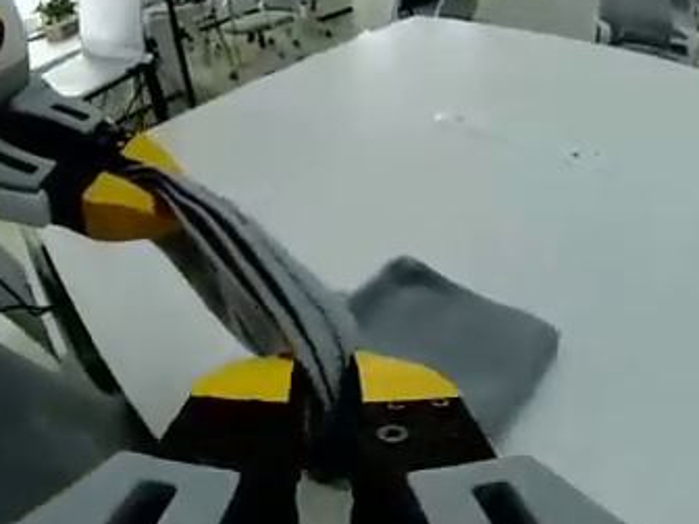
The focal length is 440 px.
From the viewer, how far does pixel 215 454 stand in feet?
0.225

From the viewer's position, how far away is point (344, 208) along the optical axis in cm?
52.5

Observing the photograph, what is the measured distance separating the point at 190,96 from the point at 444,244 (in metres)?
1.909

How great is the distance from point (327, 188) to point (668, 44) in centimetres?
227.5

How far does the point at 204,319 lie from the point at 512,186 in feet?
1.276

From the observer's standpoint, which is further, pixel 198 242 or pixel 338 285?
pixel 338 285

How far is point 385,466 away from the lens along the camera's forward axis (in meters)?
0.070

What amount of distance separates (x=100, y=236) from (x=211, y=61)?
140.56 inches

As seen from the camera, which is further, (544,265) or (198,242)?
(544,265)

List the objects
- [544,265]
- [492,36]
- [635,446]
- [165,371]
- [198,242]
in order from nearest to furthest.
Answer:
[198,242]
[635,446]
[165,371]
[544,265]
[492,36]

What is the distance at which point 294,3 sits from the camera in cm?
289.8

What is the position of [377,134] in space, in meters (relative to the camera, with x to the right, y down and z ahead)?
(0.044, -0.194, 0.652)

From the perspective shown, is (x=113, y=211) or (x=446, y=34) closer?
(x=113, y=211)

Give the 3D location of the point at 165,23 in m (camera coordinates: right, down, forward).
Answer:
(-0.983, -1.232, 1.934)

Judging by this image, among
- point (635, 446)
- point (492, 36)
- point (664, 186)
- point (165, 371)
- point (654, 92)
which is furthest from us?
point (492, 36)

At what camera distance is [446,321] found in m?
0.385

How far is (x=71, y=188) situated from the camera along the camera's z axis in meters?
0.165

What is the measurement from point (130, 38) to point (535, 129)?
2.587 ft

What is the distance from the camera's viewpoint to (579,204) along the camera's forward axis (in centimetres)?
47.5

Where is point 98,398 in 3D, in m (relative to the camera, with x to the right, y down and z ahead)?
(-0.209, 0.131, 0.326)

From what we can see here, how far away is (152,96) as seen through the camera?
0.952m

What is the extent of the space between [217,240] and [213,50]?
11.826 feet

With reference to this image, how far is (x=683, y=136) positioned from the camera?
0.548 m
